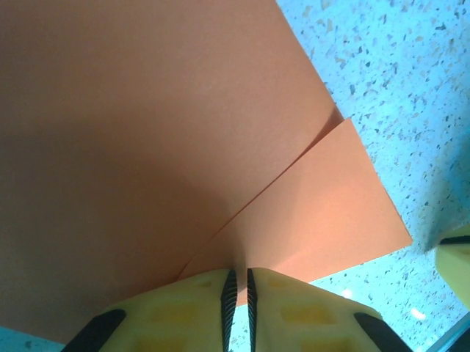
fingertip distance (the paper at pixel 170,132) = 5 centimetres
